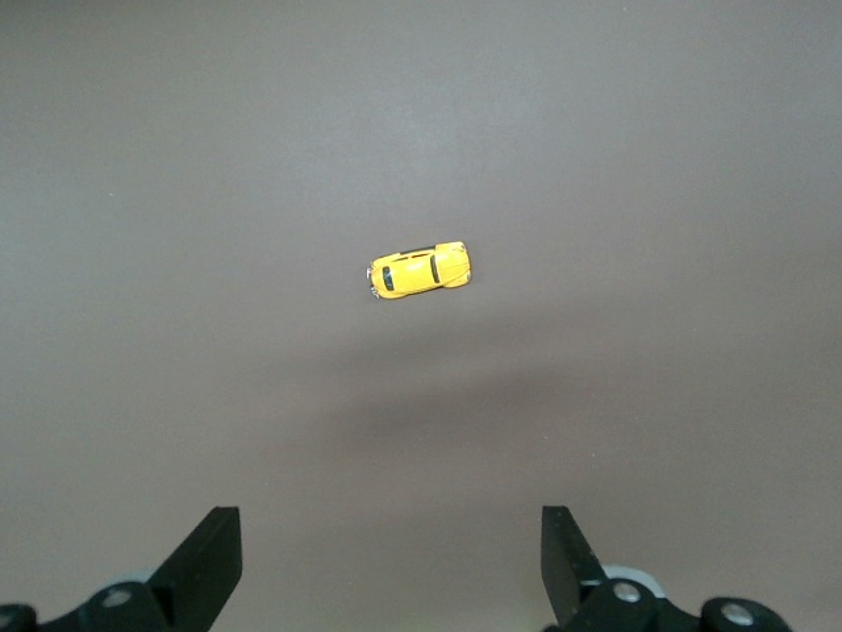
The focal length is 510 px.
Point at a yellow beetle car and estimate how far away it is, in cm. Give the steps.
Position in the image: (399, 275)
Endpoints: (369, 280), (469, 261)
Apparent span = √((469 − 369)² + (280 − 261)²) = 102 px
Physical span ≈ 10.8 cm
Depth = focal length × physical span ÷ apparent span = 510 × 10.8 ÷ 102 = 54.0 cm
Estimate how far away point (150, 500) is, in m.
0.621
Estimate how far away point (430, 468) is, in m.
0.605
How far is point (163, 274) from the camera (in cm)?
56.6
